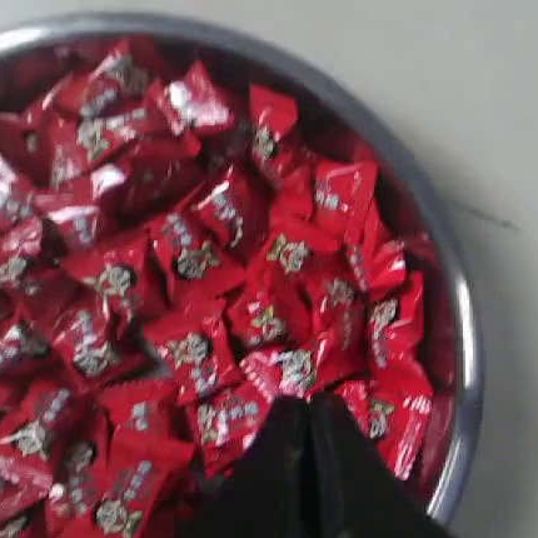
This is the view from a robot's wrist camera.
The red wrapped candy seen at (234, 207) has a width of 2.7 cm.
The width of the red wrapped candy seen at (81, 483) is 1.8 cm.
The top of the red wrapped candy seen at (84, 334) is 1.7 cm above the table.
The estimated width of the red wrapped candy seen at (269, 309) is 2.7 cm.
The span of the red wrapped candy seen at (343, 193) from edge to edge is 2.0 cm.
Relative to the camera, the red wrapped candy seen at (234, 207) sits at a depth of 21.7 cm.
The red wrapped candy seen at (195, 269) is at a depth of 22.0 cm.
